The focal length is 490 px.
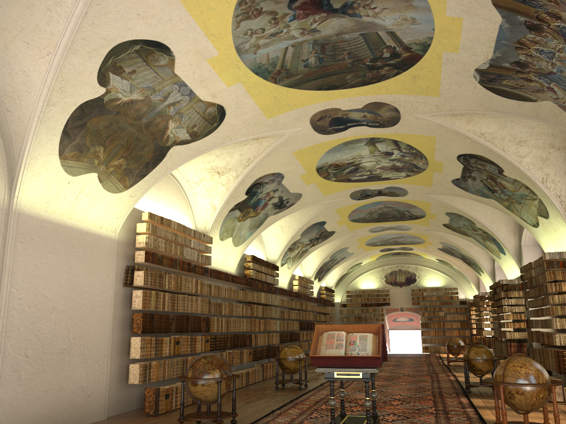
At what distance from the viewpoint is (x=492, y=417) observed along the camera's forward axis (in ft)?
34.3

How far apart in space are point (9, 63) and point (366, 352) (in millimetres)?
7753

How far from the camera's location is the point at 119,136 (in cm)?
1024

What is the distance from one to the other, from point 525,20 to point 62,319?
392 inches

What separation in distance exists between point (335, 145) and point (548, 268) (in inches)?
270

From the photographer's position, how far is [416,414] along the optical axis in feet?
35.3

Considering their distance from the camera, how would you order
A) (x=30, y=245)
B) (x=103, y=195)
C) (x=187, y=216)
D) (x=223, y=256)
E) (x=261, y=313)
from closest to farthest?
(x=30, y=245) < (x=103, y=195) < (x=187, y=216) < (x=223, y=256) < (x=261, y=313)

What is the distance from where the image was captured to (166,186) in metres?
14.4

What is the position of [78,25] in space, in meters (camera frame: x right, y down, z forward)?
(-3.20, -3.07, 7.65)

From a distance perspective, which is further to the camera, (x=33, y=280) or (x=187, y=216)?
(x=187, y=216)

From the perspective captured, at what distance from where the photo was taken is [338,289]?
4003cm

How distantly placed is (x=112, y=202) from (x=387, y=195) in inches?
514

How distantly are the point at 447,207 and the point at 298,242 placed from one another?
23.8 feet

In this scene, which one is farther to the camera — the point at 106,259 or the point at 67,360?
the point at 106,259

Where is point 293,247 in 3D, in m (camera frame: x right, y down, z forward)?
(0.53, 1.25, 24.24)

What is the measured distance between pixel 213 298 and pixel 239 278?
4.64 ft

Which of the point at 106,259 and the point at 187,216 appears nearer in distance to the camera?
the point at 106,259

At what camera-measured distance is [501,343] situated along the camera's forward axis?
21.3 meters

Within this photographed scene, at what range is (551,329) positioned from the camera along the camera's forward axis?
19617 millimetres

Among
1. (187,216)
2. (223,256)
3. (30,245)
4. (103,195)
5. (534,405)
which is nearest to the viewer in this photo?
(534,405)

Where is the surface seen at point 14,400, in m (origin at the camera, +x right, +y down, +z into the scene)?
(-4.64, 3.09, 8.45)

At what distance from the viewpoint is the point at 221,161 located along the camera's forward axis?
47.8ft

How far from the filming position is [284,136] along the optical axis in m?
13.8
